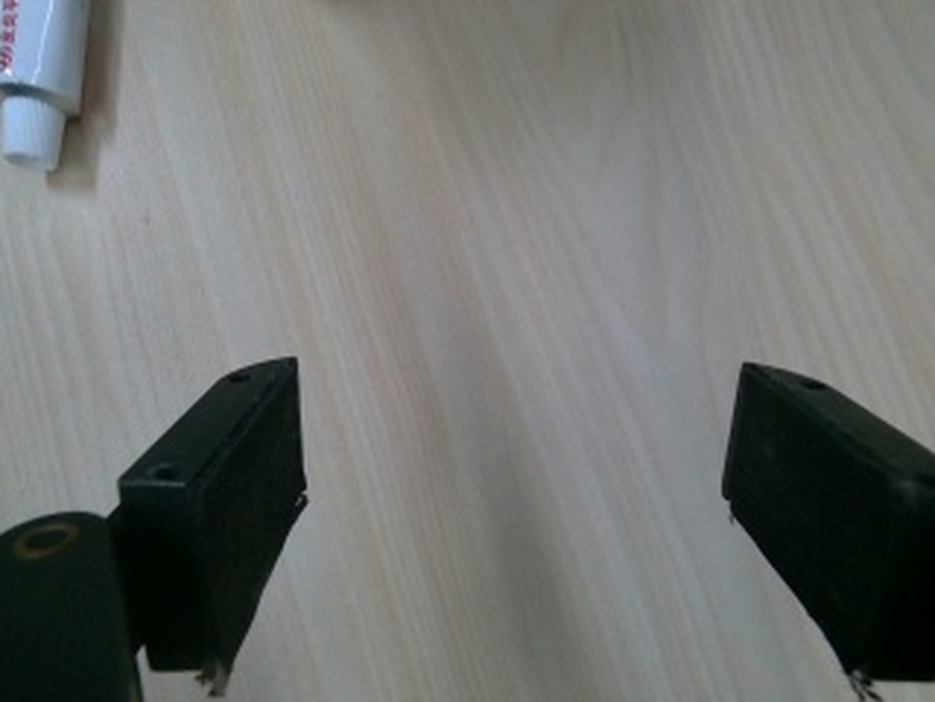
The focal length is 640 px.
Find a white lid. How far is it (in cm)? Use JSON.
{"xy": [33, 121], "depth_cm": 17.7}
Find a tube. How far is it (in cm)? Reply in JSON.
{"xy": [33, 54], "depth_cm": 17.5}
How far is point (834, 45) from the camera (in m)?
0.219
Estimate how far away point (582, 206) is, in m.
0.207
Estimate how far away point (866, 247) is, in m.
0.216
